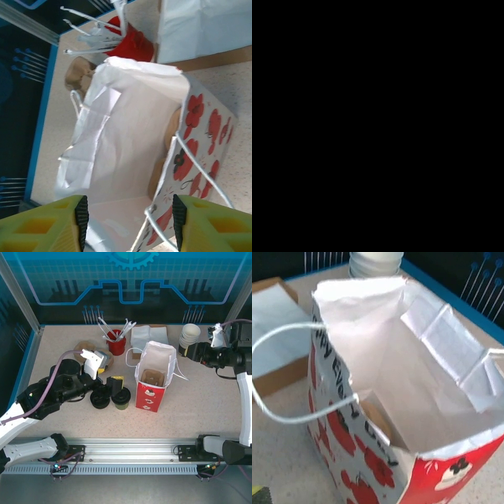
From this vantage point, how far off is point (461, 482), in centimetres? Return JSON. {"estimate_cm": 31.6}
Compare point (408, 280) with point (486, 322): which one is closer to the camera? Return JSON. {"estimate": "point (408, 280)"}
Taking depth into account, what's the distance between point (364, 436) and point (350, 494), in centimetres? Return JSON. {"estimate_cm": 13.1}
